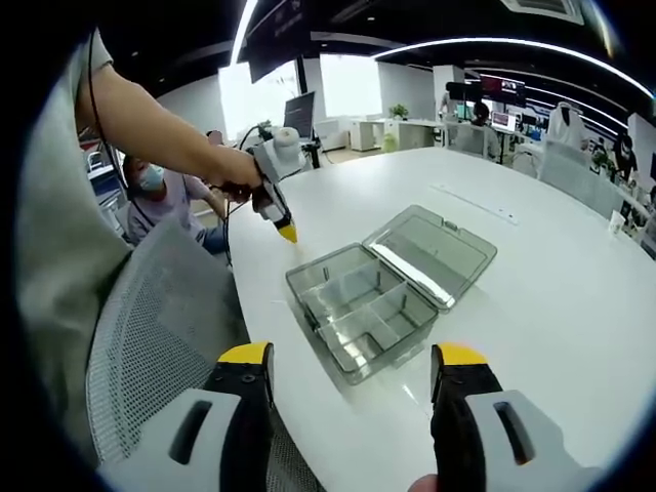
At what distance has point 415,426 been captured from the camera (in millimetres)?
146

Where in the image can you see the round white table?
[533,308]

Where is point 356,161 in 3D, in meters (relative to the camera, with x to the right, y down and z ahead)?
(0.054, -0.406, 0.945)

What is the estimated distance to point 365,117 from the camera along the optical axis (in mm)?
4220

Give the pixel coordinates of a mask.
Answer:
(153, 176)

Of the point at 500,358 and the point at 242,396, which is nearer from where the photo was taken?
the point at 242,396

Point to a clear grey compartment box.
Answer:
(354, 313)

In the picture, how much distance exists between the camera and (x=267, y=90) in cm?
295.3

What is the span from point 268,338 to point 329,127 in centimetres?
275.8

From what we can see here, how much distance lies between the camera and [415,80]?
4036mm

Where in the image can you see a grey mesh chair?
[154,308]

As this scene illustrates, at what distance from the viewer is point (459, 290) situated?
222mm

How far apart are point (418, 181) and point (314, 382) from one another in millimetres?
641

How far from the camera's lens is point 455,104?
283.6 centimetres

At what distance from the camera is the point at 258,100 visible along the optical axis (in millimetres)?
2998

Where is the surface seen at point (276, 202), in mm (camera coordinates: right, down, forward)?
(-105, -71, 315)

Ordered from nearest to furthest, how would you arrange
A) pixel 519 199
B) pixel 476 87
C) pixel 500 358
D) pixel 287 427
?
pixel 287 427, pixel 500 358, pixel 519 199, pixel 476 87

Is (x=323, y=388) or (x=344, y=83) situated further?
(x=344, y=83)

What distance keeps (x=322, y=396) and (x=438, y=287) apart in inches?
7.05

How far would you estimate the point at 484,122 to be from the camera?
1535 mm

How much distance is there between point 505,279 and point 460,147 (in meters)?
2.01
